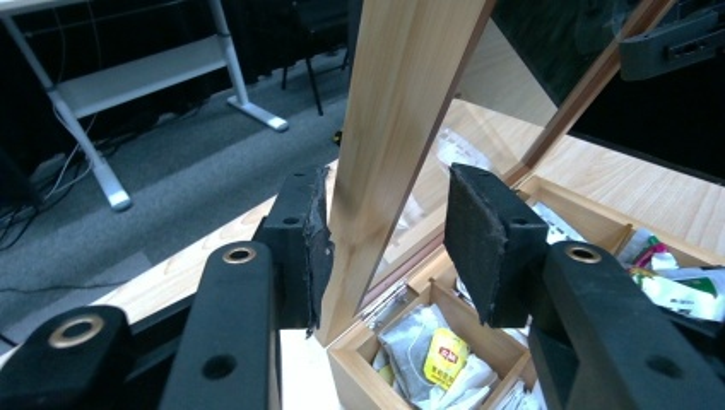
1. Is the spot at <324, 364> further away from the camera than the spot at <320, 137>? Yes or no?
no
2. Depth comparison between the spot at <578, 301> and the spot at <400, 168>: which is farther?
spot at <400, 168>
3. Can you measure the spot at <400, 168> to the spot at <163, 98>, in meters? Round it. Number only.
2.21
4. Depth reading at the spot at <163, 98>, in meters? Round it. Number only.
1.95
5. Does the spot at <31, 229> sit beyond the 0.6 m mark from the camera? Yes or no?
yes
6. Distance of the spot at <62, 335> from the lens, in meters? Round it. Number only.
0.06
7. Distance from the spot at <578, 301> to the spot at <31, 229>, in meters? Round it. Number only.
1.86
